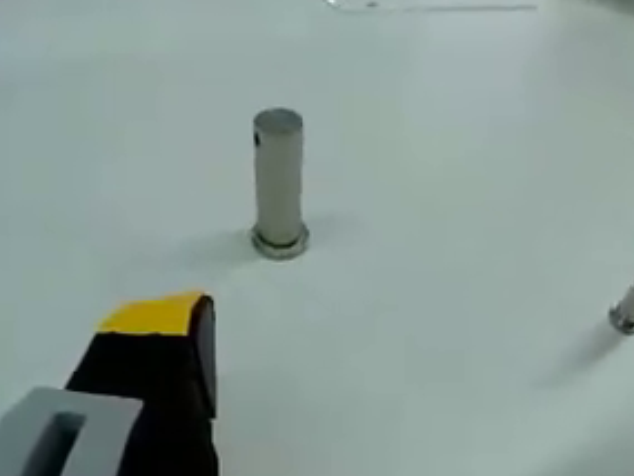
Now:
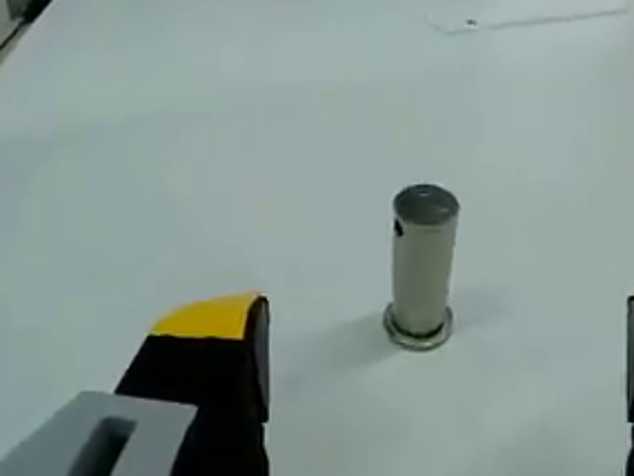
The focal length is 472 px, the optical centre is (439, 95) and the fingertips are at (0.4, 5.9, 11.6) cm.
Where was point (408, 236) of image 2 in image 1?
[264, 148]
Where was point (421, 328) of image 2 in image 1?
[280, 239]
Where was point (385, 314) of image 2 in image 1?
[252, 227]
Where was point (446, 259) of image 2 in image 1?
[296, 171]
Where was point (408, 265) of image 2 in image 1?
[269, 173]
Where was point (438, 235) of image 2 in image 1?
[289, 146]
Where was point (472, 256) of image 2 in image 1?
[335, 193]
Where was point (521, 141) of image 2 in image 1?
[400, 108]
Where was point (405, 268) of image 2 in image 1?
[268, 175]
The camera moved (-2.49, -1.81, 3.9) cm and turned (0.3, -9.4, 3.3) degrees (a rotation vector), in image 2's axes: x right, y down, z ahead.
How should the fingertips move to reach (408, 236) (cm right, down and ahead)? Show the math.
In image 1: (264, 148)
Lens distortion: small
Without the rotation = (264, 148) rotated by (-0.3, 9.4, -3.3) degrees = (351, 155)
Disparity in y = 155 - 236 = -81 px
Pixels from centre = 155 - 95 = 60 px
Depth = (focal length · move down - pixels from centre · move ahead) / disparity = (472 · (-1.81) - 60 · 3.9) / (-81) = (-854.32 - 234) / (-81) = -1088.32 / (-81) = 13.4 cm
Right of the camera ≈ -0.9 cm
Down from the camera ≈ 4.2 cm
From the fingertips = (right, down, depth) - fingertips = (-0.9, 4.2, 13.4) - (0.4, 5.9, 11.6) = (-1.3, -1.7, 1.8) cm
Would the fingertips close on that exact spot? no
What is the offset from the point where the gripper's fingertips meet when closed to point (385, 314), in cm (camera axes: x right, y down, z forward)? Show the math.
In image 1: (252, 227)
Lens distortion: large, but it has little effect on this depth
Without the rotation = (252, 227) rotated by (-0.3, 9.4, -3.3) degrees = (344, 231)
Disparity in y = 231 - 314 = -83 px
Pixels from centre = 231 - 95 = 136 px
Depth = (focal length · move down - pixels from centre · move ahead) / disparity = (472 · (-1.81) - 136 · 3.9) / (-83) = (-854.32 - 530.4) / (-83) = -1384.72 / (-83) = 16.7 cm
Right of the camera ≈ -2.1 cm
Down from the camera ≈ 8.5 cm
From the fingertips = (right, down, depth) - fingertips = (-2.1, 8.5, 16.7) - (0.4, 5.9, 11.6) = (-2.5, 2.6, 5.1) cm
Would the fingertips close on that exact spot? no
